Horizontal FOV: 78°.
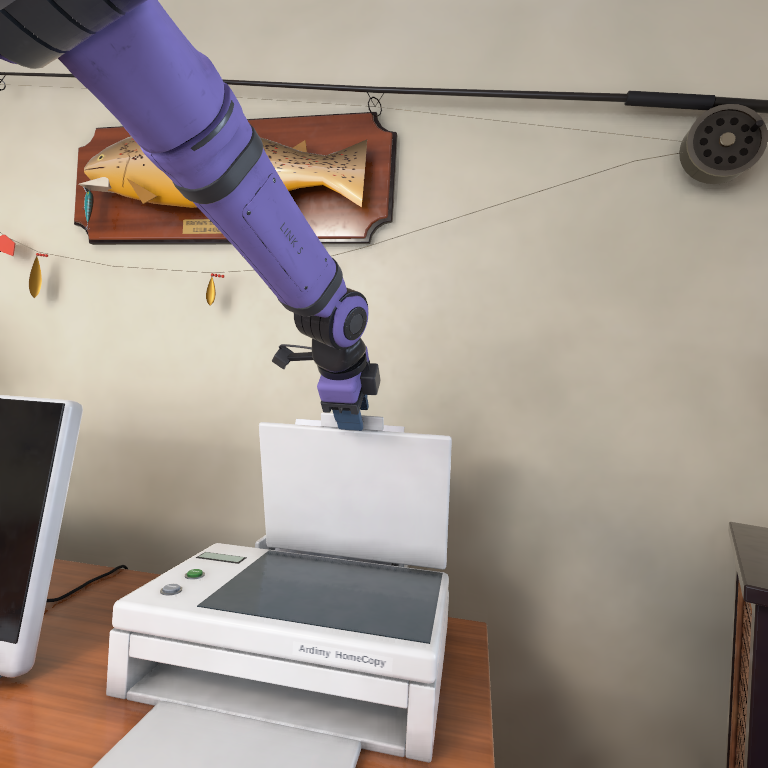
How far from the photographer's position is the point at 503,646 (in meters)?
1.026

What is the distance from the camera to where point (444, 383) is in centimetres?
105.9

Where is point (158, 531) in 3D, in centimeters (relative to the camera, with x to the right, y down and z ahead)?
(-57.1, 37.3, 119.0)

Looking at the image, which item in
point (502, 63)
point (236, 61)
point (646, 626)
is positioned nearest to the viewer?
point (646, 626)

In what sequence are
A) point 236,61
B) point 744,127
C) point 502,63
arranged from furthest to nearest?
point 236,61 > point 502,63 > point 744,127

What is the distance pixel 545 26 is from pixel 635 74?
22.3cm

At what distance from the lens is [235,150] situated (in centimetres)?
37.6

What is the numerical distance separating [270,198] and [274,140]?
82.9 centimetres

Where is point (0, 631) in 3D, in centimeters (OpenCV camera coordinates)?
(-50.4, 32.5, 61.7)

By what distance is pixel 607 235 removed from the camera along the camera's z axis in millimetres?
999

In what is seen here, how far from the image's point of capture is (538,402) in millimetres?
1020

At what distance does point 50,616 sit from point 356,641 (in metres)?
0.591

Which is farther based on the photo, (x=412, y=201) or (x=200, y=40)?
(x=200, y=40)

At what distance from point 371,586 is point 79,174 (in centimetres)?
126.2

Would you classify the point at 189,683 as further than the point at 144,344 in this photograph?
No

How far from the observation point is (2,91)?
1303mm

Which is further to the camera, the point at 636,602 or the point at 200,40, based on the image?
the point at 200,40

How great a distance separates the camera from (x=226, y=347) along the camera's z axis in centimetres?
116.2

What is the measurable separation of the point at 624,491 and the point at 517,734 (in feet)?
1.889

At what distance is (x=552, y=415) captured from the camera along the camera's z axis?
101.4 cm

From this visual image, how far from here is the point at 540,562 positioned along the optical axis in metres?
1.014

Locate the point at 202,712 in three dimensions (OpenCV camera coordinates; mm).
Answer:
(-220, 398, 569)

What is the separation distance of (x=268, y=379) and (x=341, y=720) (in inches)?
29.28
